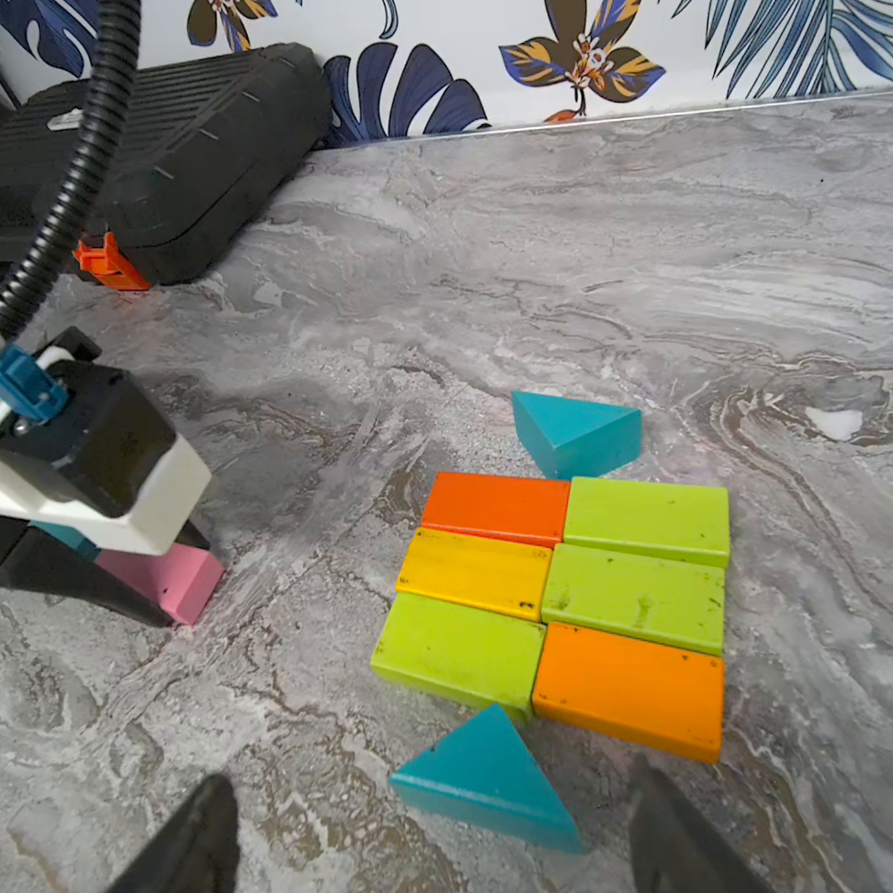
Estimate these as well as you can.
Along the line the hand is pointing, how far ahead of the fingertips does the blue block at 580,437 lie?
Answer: approx. 169 mm
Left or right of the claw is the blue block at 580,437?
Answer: right
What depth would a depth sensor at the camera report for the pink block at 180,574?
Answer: approx. 272 mm
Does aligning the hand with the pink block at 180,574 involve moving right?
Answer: no
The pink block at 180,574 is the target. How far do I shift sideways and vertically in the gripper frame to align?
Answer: left: 118 mm / down: 76 mm
